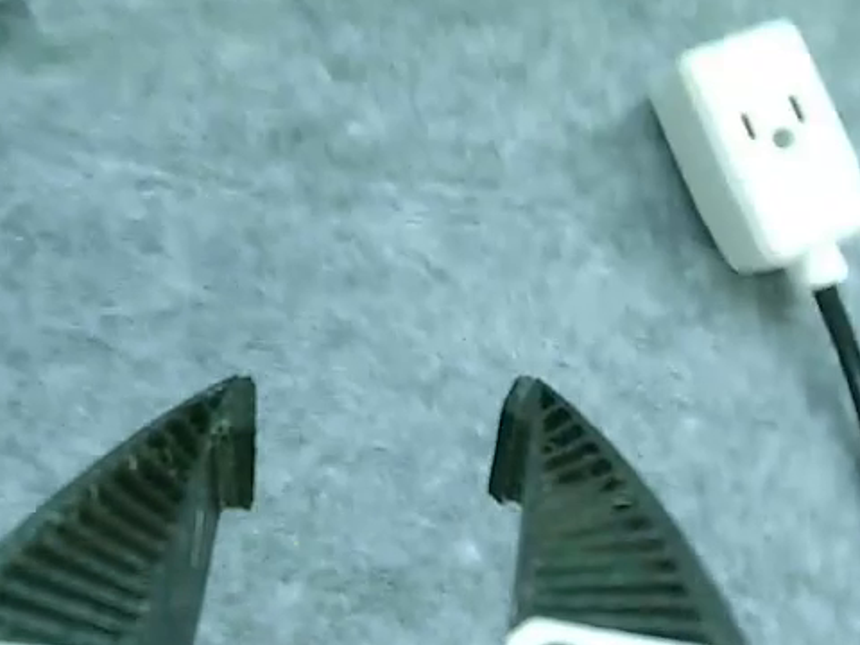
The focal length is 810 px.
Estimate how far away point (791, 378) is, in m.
0.186
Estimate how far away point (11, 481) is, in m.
0.184
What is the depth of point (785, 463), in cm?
18.3
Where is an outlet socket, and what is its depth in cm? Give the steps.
Position in the image: (769, 147)
Opposite edges: (713, 42), (825, 288)
Span in pixels = √((825 - 713)² + (288 - 42)²) = 270 px
Real span ≈ 5.9 cm
Distance = focal length · real span / span in pixels = 810 · 5.9 / 270 = 17.7 cm
